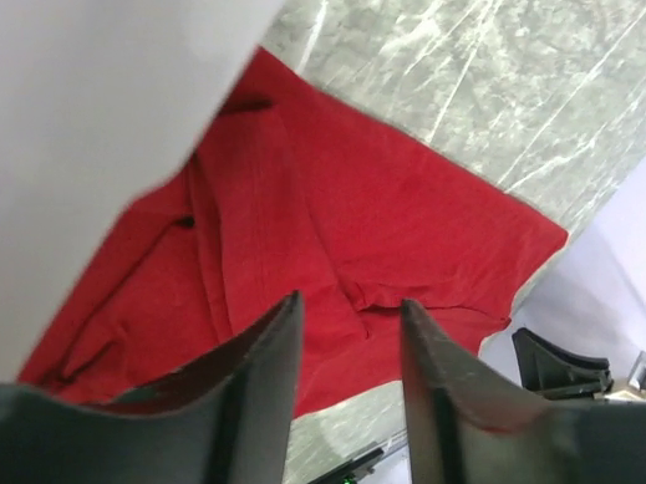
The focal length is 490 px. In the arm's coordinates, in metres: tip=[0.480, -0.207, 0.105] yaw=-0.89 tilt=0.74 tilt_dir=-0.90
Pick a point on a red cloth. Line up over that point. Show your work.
Red cloth: pixel (304, 195)
Going straight down, the gripper lands at: (218, 177)
Offset right in the picture ~ 0.036 m
Offset up in the picture ~ -0.033 m
Picture right, in the arm's axes = (cos(yaw), sin(yaw)) = (cos(-0.89), sin(-0.89)) = (0.629, -0.777)
Picture up, in the arm's axes = (-sin(yaw), cos(yaw)) = (0.777, 0.629)
Move = offset right * picture right + offset up * picture up = 0.036 * (0.629, -0.777) + (-0.033) * (0.777, 0.629) = (-0.003, -0.049) m
New position = tip + move = (0.480, -0.207) + (-0.003, -0.049) = (0.477, -0.256) m
Length of the move = sqrt((-0.003)**2 + (-0.049)**2) = 0.049 m
Lined up before moving (within 0.02 m)? 0.049 >= 0.02, so no
